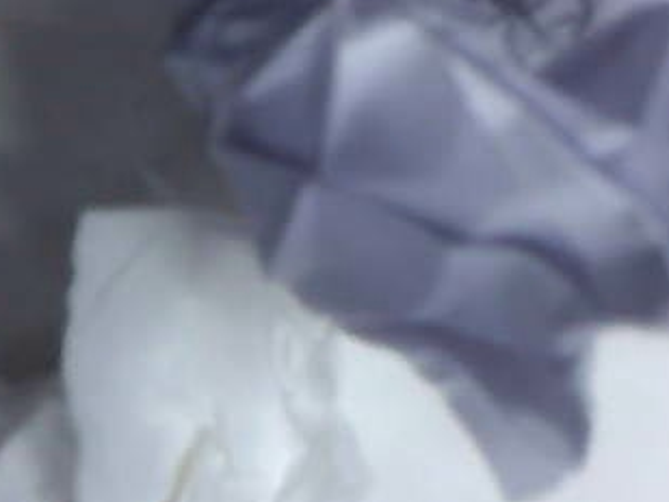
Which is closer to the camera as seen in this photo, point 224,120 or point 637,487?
point 224,120

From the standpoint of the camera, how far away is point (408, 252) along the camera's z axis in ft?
0.239

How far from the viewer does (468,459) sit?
5.27 inches

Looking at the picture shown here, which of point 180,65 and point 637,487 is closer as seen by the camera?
point 180,65

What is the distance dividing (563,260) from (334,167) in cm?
1.8

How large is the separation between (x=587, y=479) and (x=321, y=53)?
91mm

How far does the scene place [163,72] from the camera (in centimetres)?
10.8

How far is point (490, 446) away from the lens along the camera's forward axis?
79 millimetres

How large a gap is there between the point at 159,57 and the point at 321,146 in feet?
0.139

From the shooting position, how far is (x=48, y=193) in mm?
112

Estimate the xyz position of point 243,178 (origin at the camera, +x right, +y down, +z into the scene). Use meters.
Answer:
(-0.007, -0.006, 0.080)

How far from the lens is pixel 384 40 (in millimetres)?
62

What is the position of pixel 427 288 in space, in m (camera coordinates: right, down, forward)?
(0.007, 0.003, 0.074)

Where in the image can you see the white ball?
(176, 446)

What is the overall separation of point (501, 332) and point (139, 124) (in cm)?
5.4

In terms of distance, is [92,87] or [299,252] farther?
[92,87]

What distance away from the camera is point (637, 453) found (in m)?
0.138

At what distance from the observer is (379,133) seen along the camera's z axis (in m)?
0.067
